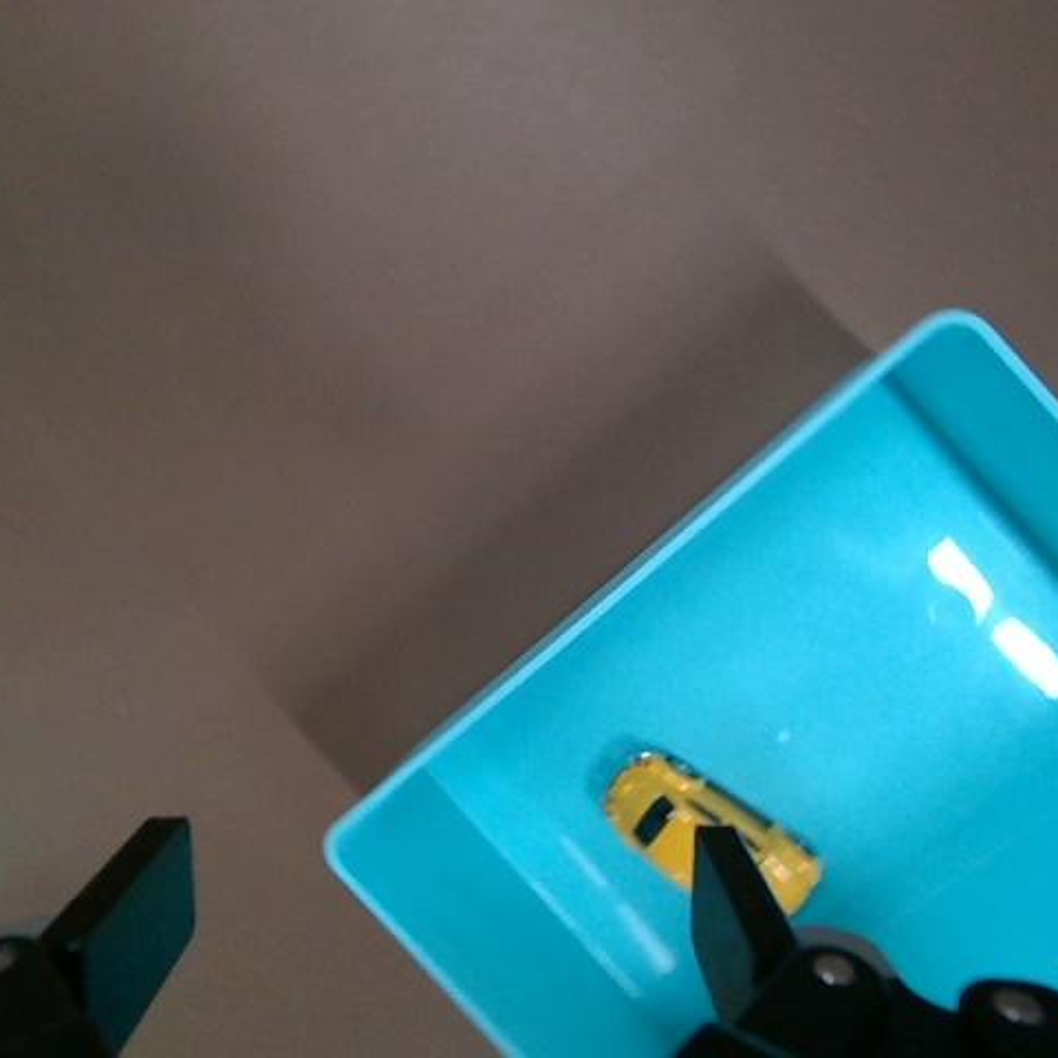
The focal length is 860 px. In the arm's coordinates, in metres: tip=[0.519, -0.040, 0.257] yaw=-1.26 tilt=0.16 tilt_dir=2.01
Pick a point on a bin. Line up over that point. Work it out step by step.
Bin: at (895, 640)
Spot straight below the gripper: (561, 582)
Error right in the image: about 0.156 m
Error up in the image: about -0.025 m
Image right, in the arm's axes = (cos(yaw), sin(yaw)) = (cos(-1.26), sin(-1.26)) = (0.306, -0.952)
Image up, in the arm's axes = (-sin(yaw), cos(yaw)) = (0.952, 0.306)
Move = error right * image right + error up * image up = 0.156 * (0.306, -0.952) + (-0.025) * (0.952, 0.306) = (0.024, -0.156) m
Target = tip + move = (0.519, -0.040) + (0.024, -0.156) = (0.543, -0.196) m
Length of the move = sqrt(0.024^2 + (-0.156)^2) = 0.158 m
Lined up already (within 0.02 m)? 0.158 >= 0.02, so no
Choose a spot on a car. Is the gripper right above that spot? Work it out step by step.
Car: at (686, 799)
Spot straight below the gripper: (561, 582)
Error right in the image: about 0.060 m
Error up in the image: about -0.097 m
Image right, in the arm's axes = (cos(yaw), sin(yaw)) = (cos(-1.26), sin(-1.26)) = (0.306, -0.952)
Image up, in the arm's axes = (-sin(yaw), cos(yaw)) = (0.952, 0.306)
Move = error right * image right + error up * image up = 0.060 * (0.306, -0.952) + (-0.097) * (0.952, 0.306) = (-0.074, -0.087) m
Target = tip + move = (0.519, -0.040) + (-0.074, -0.087) = (0.445, -0.127) m
Length of the move = sqrt((-0.074)^2 + (-0.087)^2) = 0.114 m
Lined up (within 0.02 m)? 0.114 >= 0.02, so no
